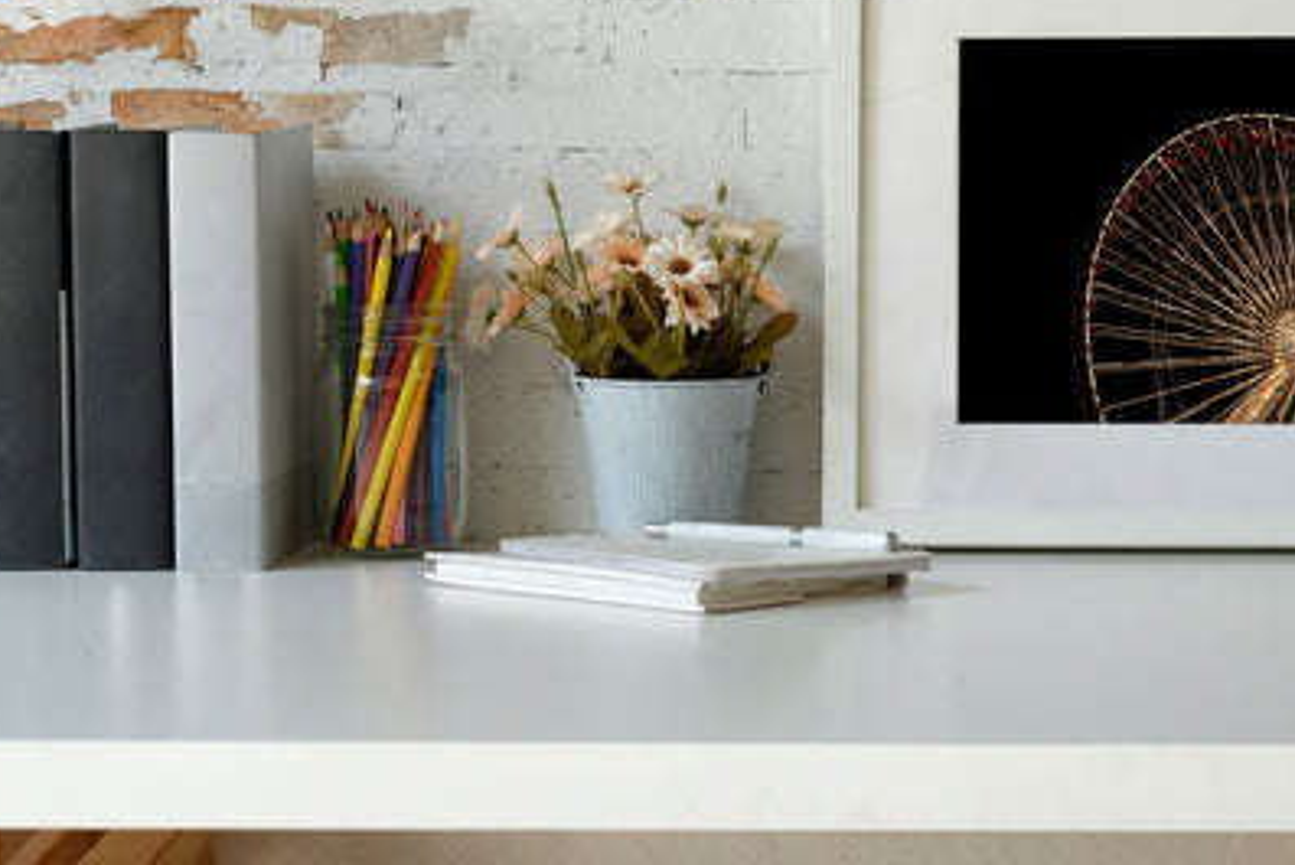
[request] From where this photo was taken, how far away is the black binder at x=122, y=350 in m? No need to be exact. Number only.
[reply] 1.7
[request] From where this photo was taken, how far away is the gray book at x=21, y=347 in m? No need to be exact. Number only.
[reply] 1.7
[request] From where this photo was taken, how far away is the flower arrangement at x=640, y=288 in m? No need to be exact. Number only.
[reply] 1.8
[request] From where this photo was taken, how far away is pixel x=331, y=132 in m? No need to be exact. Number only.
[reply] 1.9
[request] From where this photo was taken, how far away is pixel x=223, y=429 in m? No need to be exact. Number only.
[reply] 1.7
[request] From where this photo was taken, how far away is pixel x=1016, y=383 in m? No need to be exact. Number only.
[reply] 1.9
